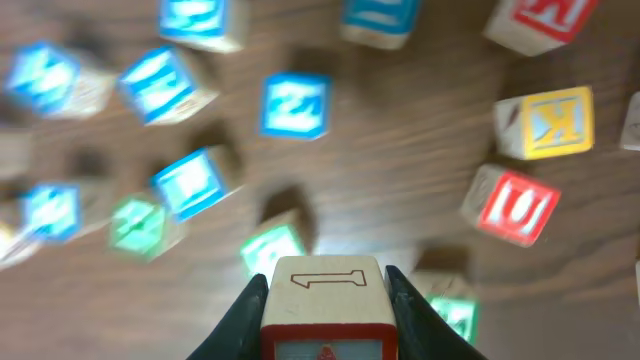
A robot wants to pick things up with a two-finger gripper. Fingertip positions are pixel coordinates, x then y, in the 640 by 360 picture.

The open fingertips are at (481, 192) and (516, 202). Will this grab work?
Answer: No

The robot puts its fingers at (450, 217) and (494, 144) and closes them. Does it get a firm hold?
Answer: No

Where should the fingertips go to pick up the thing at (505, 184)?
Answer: [[438, 173], [560, 221]]

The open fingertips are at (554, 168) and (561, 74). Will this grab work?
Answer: Yes

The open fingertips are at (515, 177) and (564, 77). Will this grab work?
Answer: No

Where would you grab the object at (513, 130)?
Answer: [[522, 79], [540, 167]]

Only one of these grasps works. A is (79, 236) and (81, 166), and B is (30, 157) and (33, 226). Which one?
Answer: A

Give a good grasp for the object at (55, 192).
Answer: [[75, 145], [90, 258]]

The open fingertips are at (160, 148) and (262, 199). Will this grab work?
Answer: Yes

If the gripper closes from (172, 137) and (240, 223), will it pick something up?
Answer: Yes

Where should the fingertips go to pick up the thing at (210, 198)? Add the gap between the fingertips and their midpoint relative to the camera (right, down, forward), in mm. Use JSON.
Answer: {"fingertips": [[188, 143], [224, 216]], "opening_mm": 51, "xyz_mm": [-69, 1, 204]}

